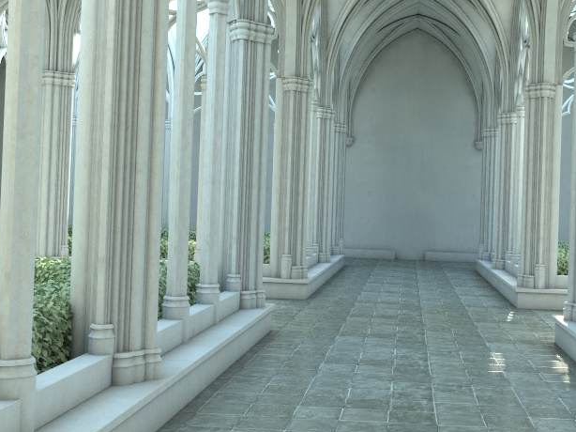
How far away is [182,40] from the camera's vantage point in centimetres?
805

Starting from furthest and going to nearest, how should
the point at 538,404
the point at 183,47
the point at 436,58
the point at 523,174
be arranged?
the point at 436,58 > the point at 523,174 > the point at 183,47 > the point at 538,404

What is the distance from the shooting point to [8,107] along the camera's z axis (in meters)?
4.84

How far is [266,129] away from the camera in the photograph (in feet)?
36.1

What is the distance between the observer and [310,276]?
15969 mm

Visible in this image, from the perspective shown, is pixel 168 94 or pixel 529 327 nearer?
pixel 529 327

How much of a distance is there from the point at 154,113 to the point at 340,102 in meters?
17.3

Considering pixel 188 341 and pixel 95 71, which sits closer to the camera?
pixel 95 71

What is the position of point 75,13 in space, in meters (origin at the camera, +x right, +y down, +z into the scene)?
(-4.04, -3.87, 16.20)

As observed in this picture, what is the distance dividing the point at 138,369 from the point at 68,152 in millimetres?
10613

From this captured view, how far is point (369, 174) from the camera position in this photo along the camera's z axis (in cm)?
2799

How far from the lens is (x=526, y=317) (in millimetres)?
13374

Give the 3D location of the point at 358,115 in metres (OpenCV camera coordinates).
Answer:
(2.40, -3.42, 28.02)

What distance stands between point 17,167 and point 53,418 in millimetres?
1570

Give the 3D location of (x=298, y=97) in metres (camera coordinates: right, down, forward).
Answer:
(0.20, -2.20, 15.38)

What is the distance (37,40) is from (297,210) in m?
10.8

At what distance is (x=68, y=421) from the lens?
5.22m

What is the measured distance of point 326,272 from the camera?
62.5ft

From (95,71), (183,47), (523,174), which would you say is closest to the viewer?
(95,71)

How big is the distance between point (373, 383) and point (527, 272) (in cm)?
764

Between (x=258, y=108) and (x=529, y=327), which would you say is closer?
(x=258, y=108)

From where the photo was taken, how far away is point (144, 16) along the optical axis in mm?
6328

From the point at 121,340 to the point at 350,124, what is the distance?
2226cm
